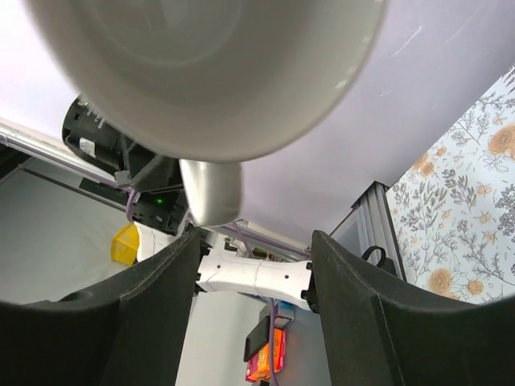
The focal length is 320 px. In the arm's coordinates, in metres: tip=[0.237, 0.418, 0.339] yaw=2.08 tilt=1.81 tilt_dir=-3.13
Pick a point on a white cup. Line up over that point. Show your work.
White cup: pixel (217, 82)
Spot straight below the gripper: right of the picture
Error right in the picture ≈ 0.054 m, after correcting for the viewing angle (in raw pixels, the point is left of the landing spot)
Error up in the picture ≈ -0.014 m
Picture right, in the arm's axes = (cos(yaw), sin(yaw)) = (cos(2.08), sin(2.08)) = (-0.487, 0.873)
Picture up, in the arm's axes = (-sin(yaw), cos(yaw)) = (-0.873, -0.487)
Move = error right × picture right + error up × picture up = 0.054 × (-0.487, 0.873) + (-0.014) × (-0.873, -0.487) = (-0.014, 0.054) m
Goal = tip + move = (0.237, 0.418) + (-0.014, 0.054) = (0.223, 0.472) m
Distance to move = √((-0.014)² + 0.054²) = 0.056 m
Lined up already (within 0.02 m)? 0.056 ≥ 0.02, so no
